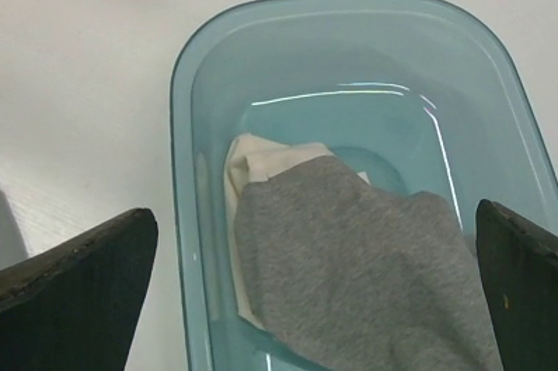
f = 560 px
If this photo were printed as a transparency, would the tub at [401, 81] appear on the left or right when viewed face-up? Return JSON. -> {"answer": "right"}
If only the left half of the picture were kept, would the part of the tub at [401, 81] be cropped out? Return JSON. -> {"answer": "yes"}
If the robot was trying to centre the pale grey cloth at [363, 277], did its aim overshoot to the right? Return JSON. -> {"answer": "no"}
